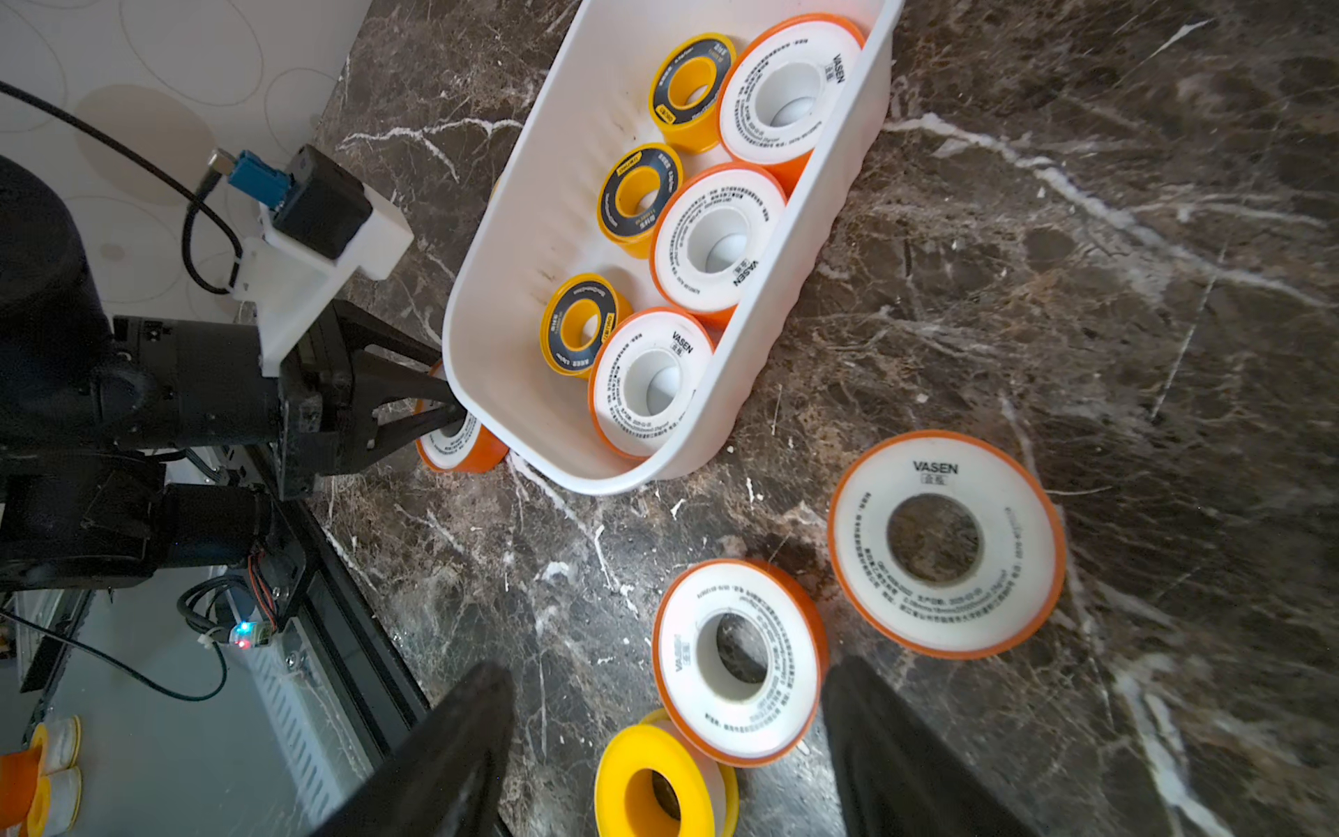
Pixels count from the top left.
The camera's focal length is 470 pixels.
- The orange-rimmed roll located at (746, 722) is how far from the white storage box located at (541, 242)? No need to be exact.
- Looks like 25 cm.
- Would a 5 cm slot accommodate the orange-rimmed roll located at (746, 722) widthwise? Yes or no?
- no
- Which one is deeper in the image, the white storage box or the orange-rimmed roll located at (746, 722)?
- The white storage box is the more distant one.
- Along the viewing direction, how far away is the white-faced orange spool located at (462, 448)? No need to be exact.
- I'd say 29 cm.
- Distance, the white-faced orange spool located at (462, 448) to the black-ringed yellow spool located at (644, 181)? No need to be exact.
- Looks like 18 cm.
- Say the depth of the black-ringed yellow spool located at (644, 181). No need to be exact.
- Close to 27 cm.
